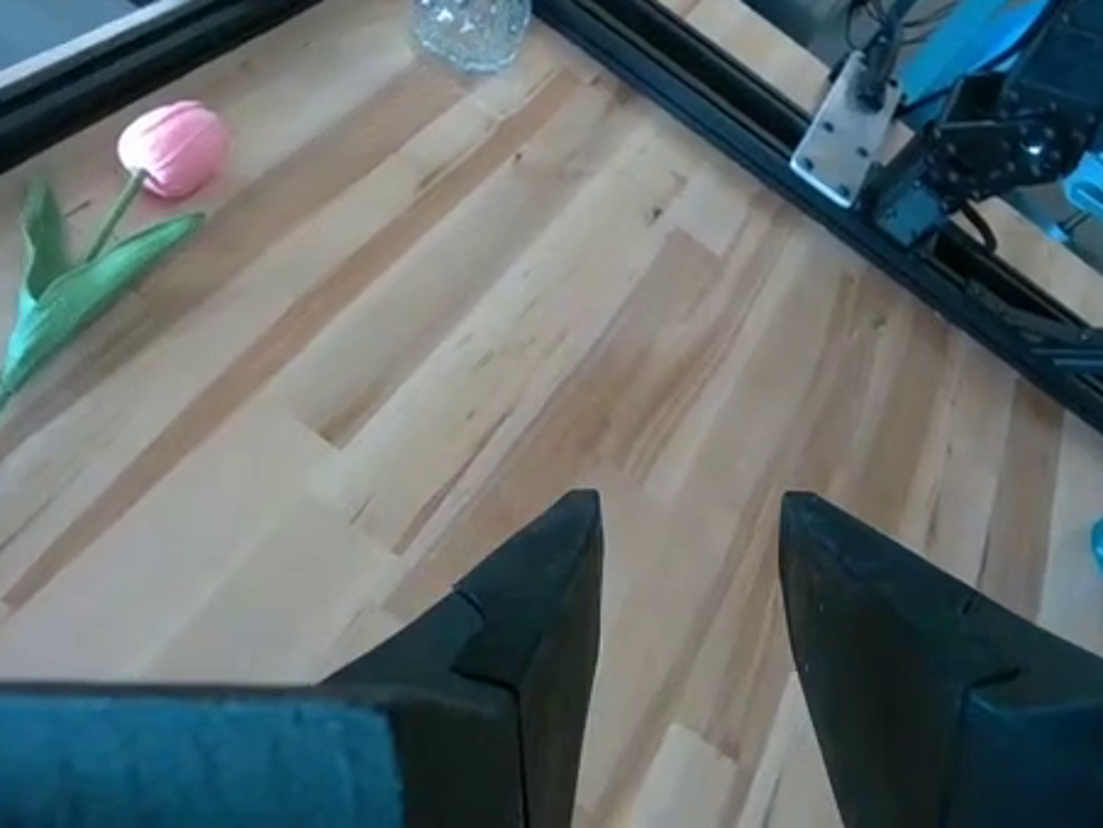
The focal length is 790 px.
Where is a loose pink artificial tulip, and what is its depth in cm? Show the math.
Pixel: (169, 145)
Endpoints: (144, 173), (216, 115)
Size in the image = sqrt((216 - 144)^2 + (173 - 115)^2) = 92 px
Actual size: about 4.2 cm
Distance from the camera = focal length * actual size / size in the image = 790 * 4.2 / 92 = 36.1 cm
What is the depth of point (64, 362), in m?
0.304
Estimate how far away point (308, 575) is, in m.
0.304
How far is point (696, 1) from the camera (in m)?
0.621
